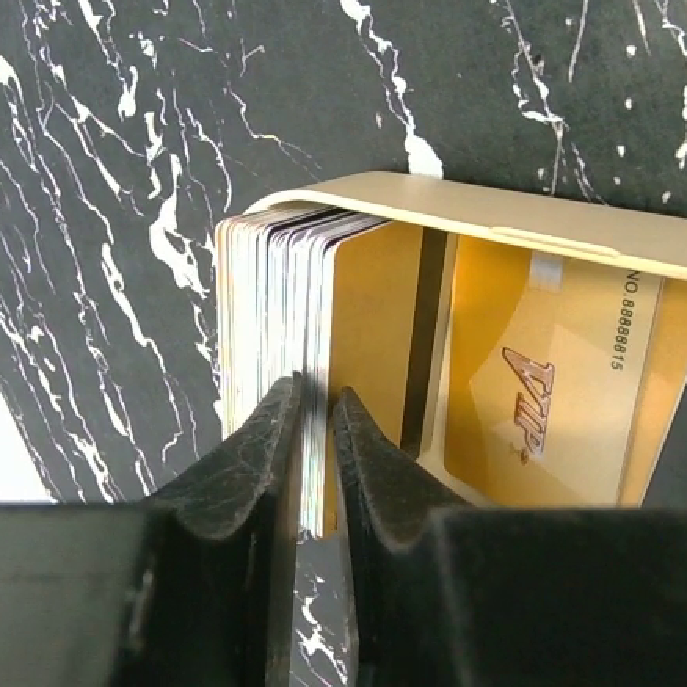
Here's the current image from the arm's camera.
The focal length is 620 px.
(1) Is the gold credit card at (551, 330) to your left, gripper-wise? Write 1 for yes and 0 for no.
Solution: 0
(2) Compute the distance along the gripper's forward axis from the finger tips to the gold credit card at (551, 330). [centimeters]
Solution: Approximately 1.6 cm.
